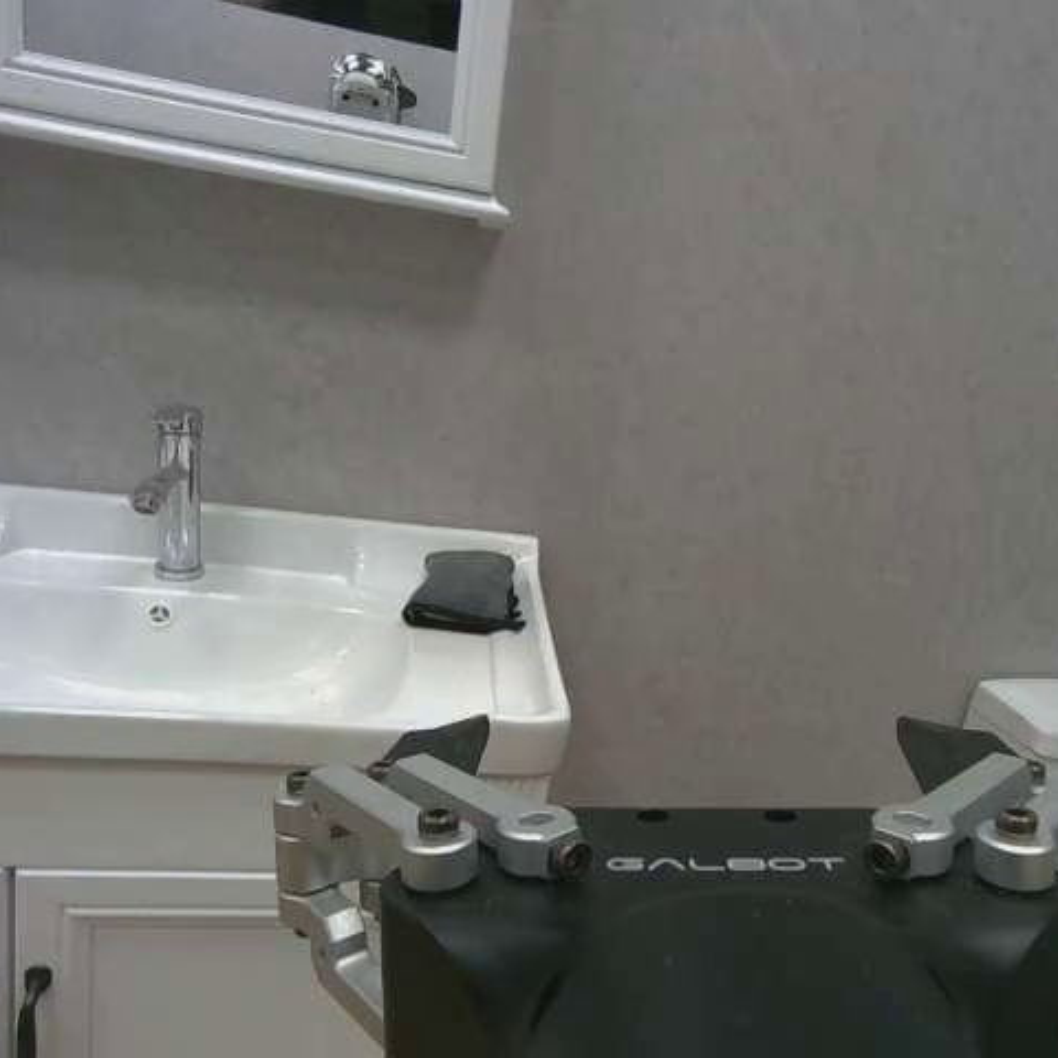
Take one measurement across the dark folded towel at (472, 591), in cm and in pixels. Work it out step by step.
Physical span ≈ 10.7 cm
Edge pixels: (415, 591), (514, 591)
Span in the image = 514 − 415 = 99 px
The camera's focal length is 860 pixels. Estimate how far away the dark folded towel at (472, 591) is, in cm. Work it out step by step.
Depth = focal length × physical span / span in the image = 860 × 10.7 / 99 = 92.9 cm
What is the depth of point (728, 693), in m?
1.179
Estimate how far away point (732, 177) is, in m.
1.008
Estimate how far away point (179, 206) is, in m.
0.907
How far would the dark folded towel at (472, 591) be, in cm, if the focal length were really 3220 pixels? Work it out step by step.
Depth = focal length × physical span / span in the image = 3220 × 10.7 / 99 = 348.0 cm
